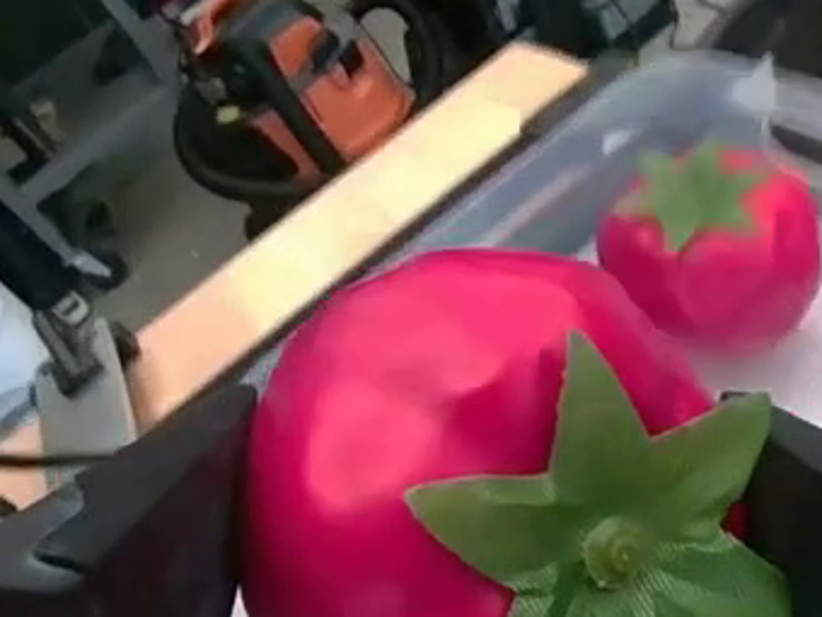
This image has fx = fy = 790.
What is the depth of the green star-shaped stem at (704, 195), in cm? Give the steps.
Actual size ≈ 3.9 cm
Edge pixels: (619, 208), (751, 189)
Size in the image = √((751 − 619)² + (208 − 189)²) = 133 px
Depth = focal length × actual size ÷ size in the image = 790 × 3.9 ÷ 133 = 23.2 cm
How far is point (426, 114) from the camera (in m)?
0.488
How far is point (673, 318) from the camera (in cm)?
23.8
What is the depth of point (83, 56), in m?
2.885
